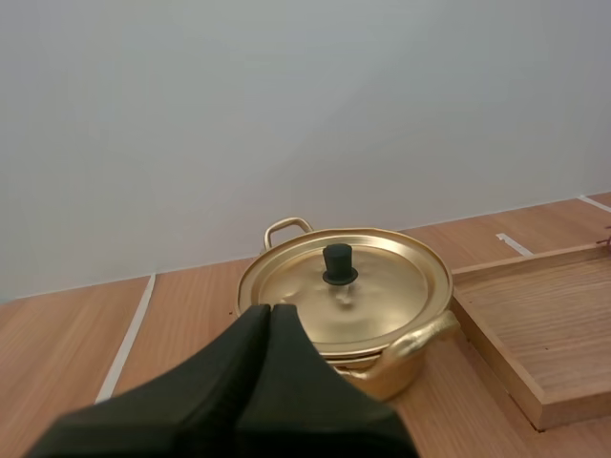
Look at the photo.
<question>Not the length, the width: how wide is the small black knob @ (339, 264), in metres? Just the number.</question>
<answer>0.020</answer>
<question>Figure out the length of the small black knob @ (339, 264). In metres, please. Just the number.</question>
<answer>0.032</answer>
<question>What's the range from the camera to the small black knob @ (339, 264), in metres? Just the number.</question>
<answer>0.281</answer>
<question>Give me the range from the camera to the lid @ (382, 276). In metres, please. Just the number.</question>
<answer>0.291</answer>
